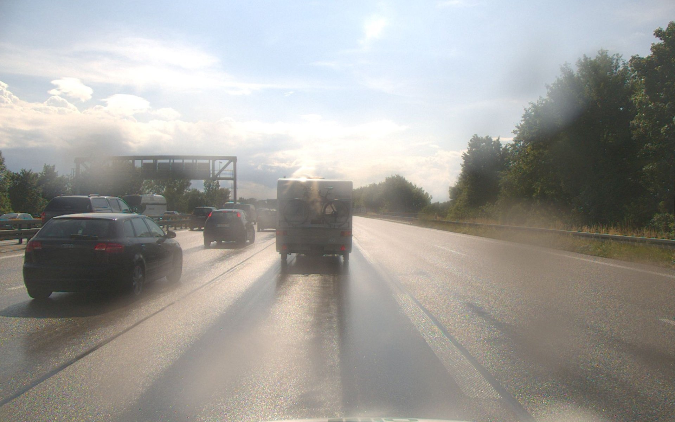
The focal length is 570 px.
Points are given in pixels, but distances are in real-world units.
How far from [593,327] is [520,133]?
35.2m

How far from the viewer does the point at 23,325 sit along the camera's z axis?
7625mm

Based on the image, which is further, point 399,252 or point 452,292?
point 399,252

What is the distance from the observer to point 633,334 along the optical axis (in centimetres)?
720

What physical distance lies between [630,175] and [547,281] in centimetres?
1733

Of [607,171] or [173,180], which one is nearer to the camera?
[607,171]

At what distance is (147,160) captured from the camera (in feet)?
241

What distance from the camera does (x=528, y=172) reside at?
41.5 metres

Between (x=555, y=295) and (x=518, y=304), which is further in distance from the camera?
(x=555, y=295)

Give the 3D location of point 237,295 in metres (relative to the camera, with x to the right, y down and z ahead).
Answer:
(-1.90, 1.50, 10.22)

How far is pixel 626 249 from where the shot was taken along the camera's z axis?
20020mm

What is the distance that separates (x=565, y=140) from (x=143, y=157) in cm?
5723

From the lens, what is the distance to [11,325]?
732cm

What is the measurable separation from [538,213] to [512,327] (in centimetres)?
3067

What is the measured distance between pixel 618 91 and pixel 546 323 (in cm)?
2671

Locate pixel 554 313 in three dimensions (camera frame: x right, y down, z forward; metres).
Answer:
(3.20, 1.53, 8.62)

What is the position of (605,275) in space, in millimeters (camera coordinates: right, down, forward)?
(6465, 1602, 13987)

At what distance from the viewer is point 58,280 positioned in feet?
27.7

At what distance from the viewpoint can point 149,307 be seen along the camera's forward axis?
868cm

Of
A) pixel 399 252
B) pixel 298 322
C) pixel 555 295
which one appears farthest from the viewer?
pixel 399 252

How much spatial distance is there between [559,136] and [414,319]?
26.5 m

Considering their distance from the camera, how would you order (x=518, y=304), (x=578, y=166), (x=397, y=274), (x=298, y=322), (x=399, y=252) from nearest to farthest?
(x=298, y=322) → (x=518, y=304) → (x=397, y=274) → (x=399, y=252) → (x=578, y=166)

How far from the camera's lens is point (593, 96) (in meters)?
30.5
